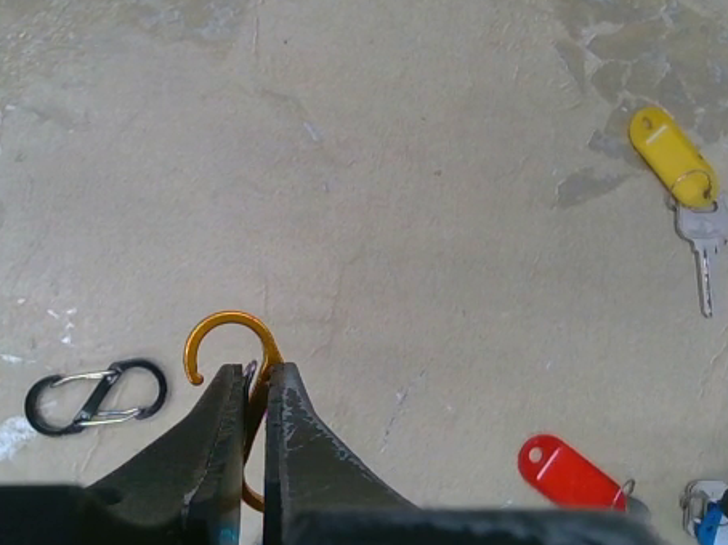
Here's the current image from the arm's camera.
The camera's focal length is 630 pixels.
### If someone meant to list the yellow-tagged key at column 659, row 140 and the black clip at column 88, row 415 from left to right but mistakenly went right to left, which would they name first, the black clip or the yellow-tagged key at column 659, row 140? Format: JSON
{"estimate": "the yellow-tagged key"}

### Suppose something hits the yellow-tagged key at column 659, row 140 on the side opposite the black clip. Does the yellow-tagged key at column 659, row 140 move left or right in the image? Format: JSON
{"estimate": "left"}

